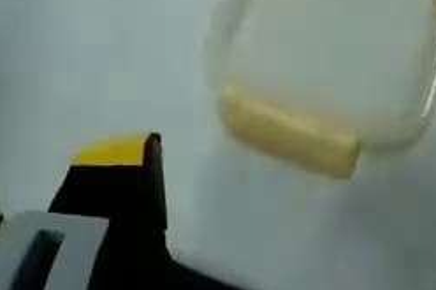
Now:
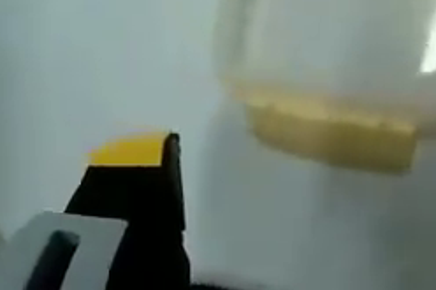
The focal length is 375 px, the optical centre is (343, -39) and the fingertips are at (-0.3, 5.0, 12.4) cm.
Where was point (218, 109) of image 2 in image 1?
[204, 108]
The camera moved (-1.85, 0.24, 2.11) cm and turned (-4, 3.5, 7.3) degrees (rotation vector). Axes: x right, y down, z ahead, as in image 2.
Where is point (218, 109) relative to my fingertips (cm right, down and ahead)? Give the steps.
In image 1: (204, 108)
Lens distortion: too large to triangulate
Depth by eye ~ 14.3 cm
Right of the camera ~ -5.3 cm
Down from the camera ~ 6.3 cm
From the fingertips = (right, down, depth) - fingertips = (-5.3, 6.3, 14.3) - (-0.3, 5.0, 12.4) = (-5.0, 1.3, 1.9) cm
Between the fingers? no
